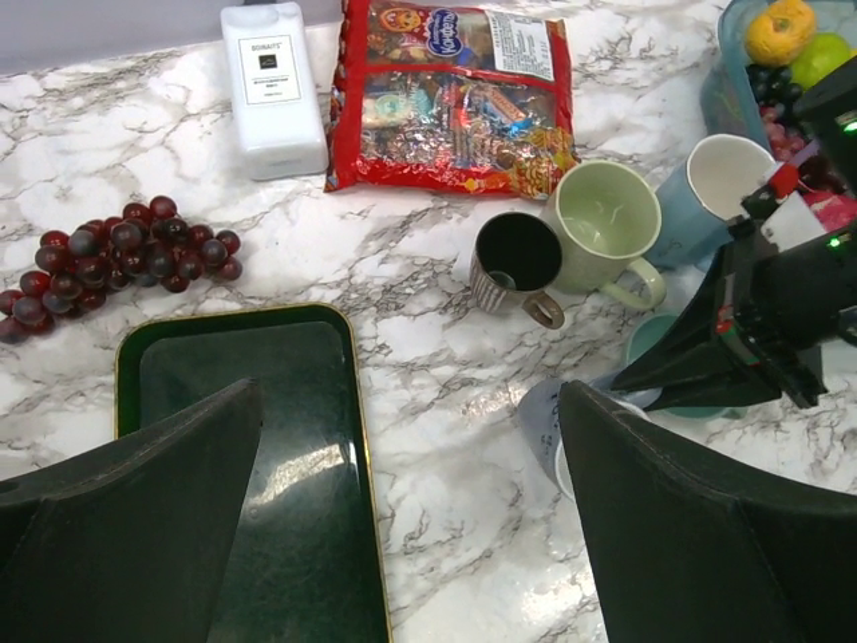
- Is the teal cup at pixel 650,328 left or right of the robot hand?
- Right.
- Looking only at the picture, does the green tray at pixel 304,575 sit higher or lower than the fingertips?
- Lower.
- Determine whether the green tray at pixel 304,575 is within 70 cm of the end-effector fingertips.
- Yep.
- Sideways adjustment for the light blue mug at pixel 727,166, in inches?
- 10.0 in right.
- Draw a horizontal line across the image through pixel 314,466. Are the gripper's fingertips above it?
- Yep.
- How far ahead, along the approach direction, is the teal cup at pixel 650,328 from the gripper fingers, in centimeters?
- 19.3 cm.
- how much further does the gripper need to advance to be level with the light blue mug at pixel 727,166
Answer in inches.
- 11.8 in.
